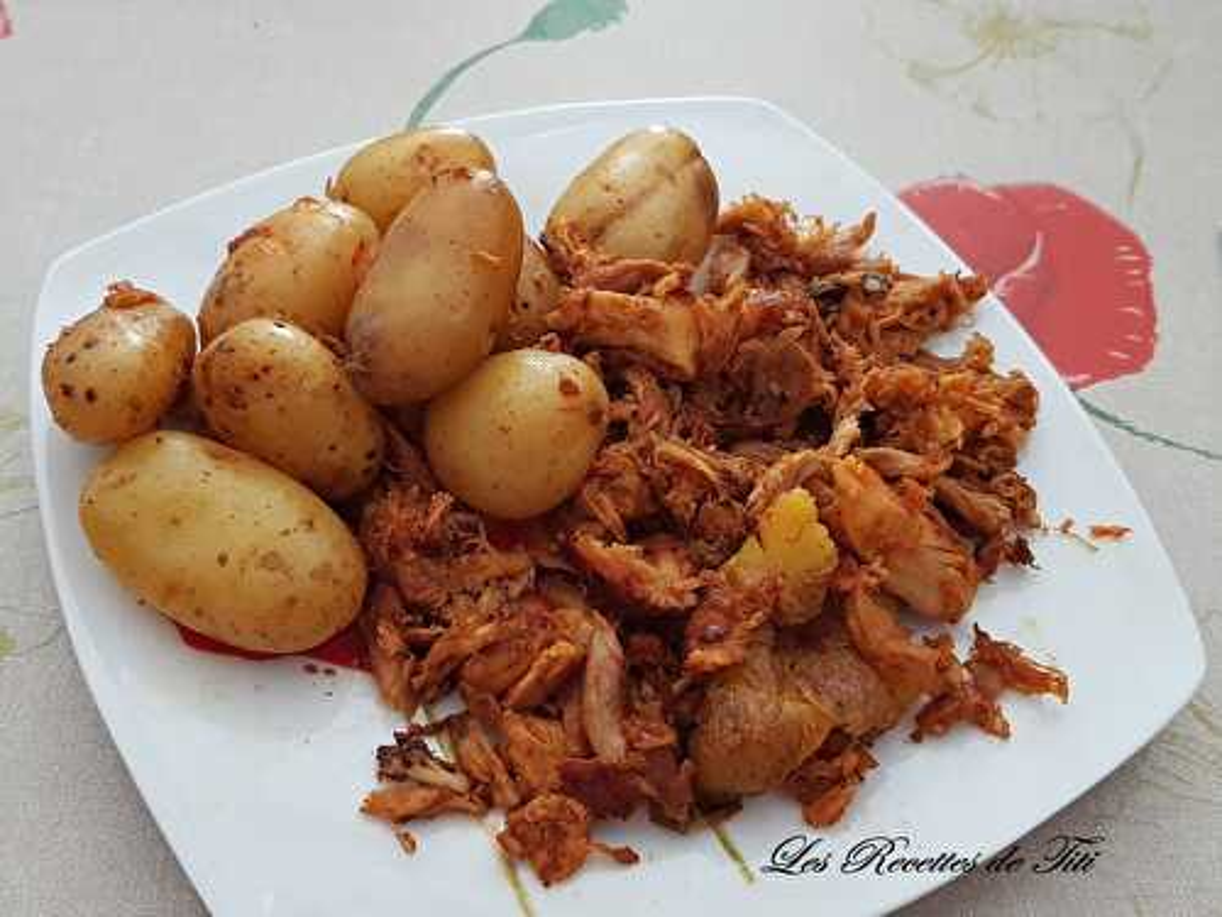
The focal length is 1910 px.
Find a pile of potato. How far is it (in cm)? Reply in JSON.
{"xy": [350, 377], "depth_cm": 42.8}
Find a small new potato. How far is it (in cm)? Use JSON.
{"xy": [223, 544], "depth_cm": 41.2}
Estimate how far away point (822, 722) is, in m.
0.410
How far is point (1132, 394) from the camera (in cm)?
53.6
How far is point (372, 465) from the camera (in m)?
0.439
